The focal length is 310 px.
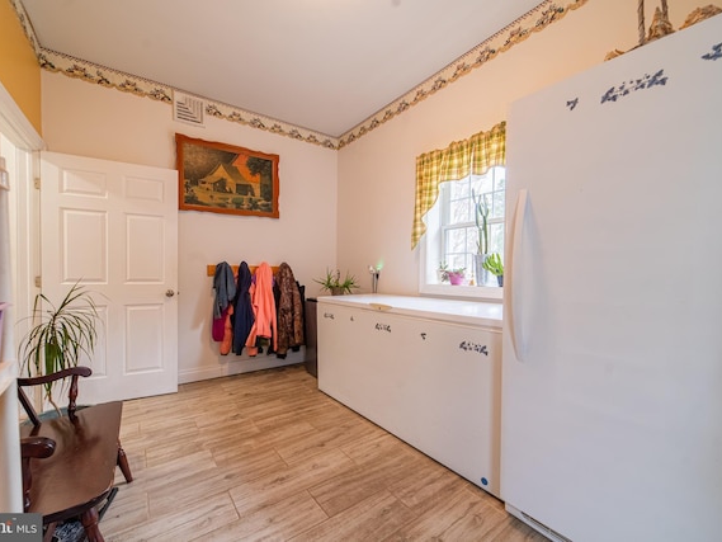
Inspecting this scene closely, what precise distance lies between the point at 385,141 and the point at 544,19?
59.8 inches

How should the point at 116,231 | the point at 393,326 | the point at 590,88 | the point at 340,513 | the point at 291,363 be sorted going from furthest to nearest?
the point at 291,363
the point at 116,231
the point at 393,326
the point at 340,513
the point at 590,88

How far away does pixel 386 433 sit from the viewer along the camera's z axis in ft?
6.81

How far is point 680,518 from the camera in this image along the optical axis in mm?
935

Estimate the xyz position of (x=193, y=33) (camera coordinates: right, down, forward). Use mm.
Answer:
(-1160, -1647, 2141)

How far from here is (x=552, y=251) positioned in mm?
1169

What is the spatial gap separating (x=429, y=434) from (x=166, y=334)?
7.55 feet

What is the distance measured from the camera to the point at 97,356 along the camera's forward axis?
2.42m

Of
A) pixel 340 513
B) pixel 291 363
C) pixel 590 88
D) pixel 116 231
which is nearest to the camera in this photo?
pixel 590 88

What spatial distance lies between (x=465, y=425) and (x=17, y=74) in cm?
326

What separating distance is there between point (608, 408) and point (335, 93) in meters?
2.98

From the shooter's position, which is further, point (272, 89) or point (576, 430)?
point (272, 89)

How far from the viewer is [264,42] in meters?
2.22

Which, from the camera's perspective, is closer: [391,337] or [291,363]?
[391,337]

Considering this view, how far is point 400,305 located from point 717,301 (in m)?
1.42

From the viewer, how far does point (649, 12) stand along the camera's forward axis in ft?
5.06

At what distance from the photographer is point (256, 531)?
4.28 feet

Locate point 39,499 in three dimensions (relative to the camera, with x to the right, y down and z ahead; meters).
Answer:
(-0.98, 0.70, 0.95)

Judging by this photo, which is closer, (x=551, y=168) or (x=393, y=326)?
(x=551, y=168)

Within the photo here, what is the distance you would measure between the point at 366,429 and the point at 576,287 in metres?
1.62

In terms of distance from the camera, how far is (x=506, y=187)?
1.33 m

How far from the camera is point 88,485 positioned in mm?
1015

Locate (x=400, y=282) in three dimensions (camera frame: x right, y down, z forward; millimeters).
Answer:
(376, 108, 2928)
